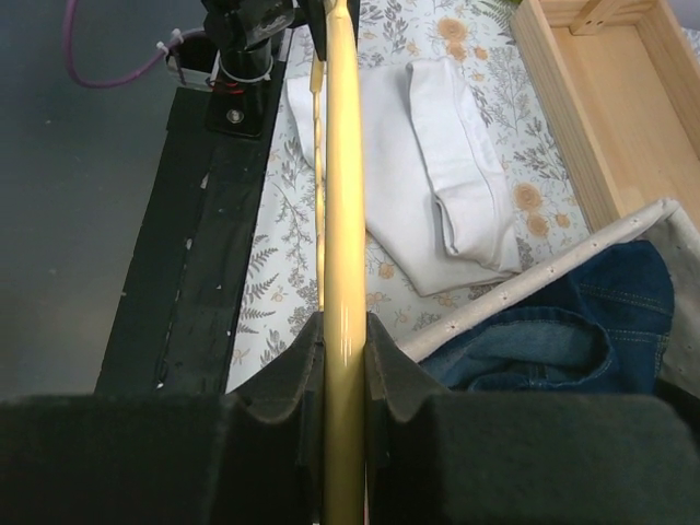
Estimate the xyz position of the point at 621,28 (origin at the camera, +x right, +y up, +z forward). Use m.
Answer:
(0.436, 0.383, 0.682)

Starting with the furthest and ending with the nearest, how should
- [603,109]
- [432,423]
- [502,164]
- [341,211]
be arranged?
[603,109], [502,164], [341,211], [432,423]

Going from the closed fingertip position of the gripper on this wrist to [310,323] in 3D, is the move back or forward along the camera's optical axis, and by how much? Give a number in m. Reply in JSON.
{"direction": "back", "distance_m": 0.019}

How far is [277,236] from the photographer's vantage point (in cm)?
49.2

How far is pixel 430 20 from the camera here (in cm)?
63.1

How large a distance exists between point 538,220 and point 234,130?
1.312 ft

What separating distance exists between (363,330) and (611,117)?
67.6cm

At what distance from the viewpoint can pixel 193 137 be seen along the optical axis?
0.514m

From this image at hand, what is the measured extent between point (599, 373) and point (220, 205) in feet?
1.341

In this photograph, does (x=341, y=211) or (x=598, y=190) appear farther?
(x=598, y=190)

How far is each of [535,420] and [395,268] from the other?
18.55 inches

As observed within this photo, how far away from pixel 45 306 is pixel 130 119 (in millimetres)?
234

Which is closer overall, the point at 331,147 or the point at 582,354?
the point at 331,147

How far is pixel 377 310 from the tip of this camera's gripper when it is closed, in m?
0.337

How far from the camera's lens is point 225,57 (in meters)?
0.504

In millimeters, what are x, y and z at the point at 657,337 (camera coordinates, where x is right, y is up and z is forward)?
(274, -62, 378)

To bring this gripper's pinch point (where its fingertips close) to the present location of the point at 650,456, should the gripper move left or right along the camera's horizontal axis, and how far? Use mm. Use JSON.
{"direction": "right", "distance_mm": 23}

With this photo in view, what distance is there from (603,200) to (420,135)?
0.794 feet

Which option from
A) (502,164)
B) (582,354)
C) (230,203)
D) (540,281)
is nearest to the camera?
(540,281)

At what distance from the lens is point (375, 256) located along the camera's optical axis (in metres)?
0.503

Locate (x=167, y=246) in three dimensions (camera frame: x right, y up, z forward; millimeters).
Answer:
(-200, 23, 469)

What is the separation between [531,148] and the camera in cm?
58.7

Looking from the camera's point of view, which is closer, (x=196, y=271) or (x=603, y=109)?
(x=196, y=271)

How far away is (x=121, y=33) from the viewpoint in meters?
0.543

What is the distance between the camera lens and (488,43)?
635mm

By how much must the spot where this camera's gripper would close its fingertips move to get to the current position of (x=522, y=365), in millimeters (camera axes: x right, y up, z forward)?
(152, -67, 225)

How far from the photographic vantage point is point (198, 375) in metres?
0.434
